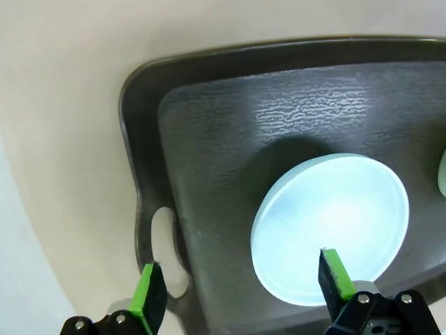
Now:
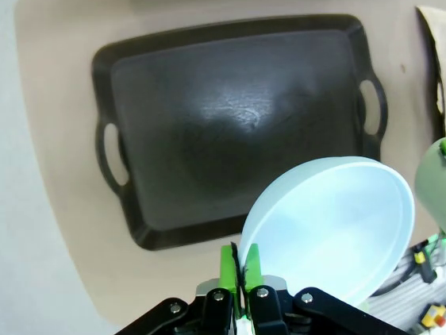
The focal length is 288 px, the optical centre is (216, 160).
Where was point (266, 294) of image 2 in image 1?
on the gripper
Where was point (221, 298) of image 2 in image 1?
on the gripper
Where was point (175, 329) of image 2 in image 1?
on the gripper
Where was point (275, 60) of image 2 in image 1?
[438, 115]
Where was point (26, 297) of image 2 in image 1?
out of view
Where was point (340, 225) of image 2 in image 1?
out of view
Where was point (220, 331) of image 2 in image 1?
on the gripper
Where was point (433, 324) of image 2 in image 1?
out of view
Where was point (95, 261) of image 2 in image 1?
out of view
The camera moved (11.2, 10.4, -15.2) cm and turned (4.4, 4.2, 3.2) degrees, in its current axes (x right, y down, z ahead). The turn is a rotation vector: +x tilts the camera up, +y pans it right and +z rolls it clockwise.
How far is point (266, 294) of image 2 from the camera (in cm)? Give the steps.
Same point in image 1: it moves with the camera, so can't triangulate
Depth ≈ 9.3 cm
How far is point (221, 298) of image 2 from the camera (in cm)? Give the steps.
Same point in image 1: it moves with the camera, so can't triangulate
Depth ≈ 9.5 cm
